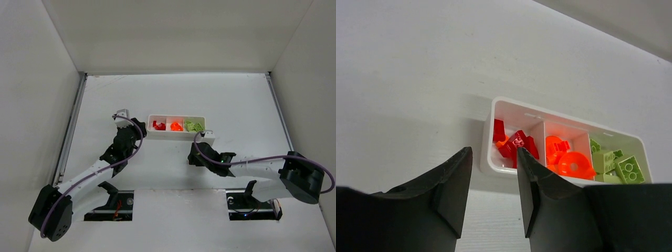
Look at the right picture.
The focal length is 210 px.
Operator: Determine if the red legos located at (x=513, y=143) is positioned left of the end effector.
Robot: no
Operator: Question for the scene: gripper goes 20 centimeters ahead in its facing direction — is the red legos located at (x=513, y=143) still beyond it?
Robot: no
